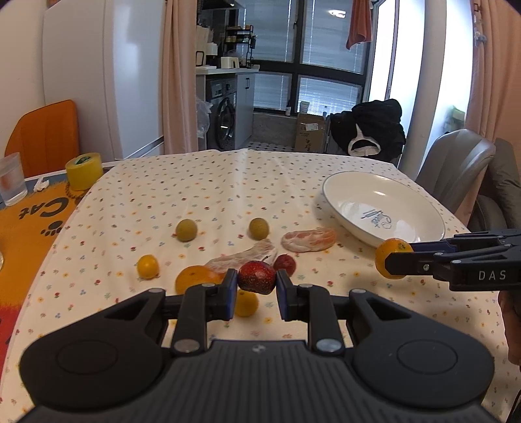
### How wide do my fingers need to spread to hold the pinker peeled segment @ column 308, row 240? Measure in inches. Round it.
about 1 in

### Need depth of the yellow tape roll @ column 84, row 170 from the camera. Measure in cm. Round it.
about 36 cm

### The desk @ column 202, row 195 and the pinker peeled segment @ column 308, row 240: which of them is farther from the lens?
the desk

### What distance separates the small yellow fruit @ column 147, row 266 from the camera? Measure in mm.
about 229 mm

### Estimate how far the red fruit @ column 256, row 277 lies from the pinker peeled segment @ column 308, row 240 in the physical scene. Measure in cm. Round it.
about 15 cm

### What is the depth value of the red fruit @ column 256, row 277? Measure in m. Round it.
about 0.14 m

